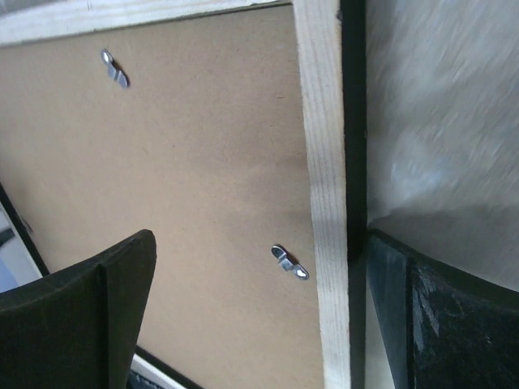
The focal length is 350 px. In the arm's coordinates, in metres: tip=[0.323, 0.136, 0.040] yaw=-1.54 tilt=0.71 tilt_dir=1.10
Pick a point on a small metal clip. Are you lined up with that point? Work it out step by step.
Small metal clip: at (288, 263)
Spot straight below the gripper: (287, 213)
Error right in the picture: about 0.002 m
Error up in the picture: about -0.030 m
Picture right, in the arm's axes = (cos(yaw), sin(yaw)) = (cos(-1.54), sin(-1.54)) = (0.031, -1.000)
Picture up, in the arm's axes = (-sin(yaw), cos(yaw)) = (1.000, 0.031)
Move = error right * picture right + error up * picture up = 0.002 * (0.031, -1.000) + (-0.030) * (1.000, 0.031) = (-0.030, -0.003) m
Target = tip + move = (0.323, 0.136) + (-0.030, -0.003) = (0.293, 0.133) m
Distance to move = sqrt((-0.030)^2 + (-0.003)^2) = 0.030 m
Lined up (within 0.02 m)? 0.030 >= 0.02, so no
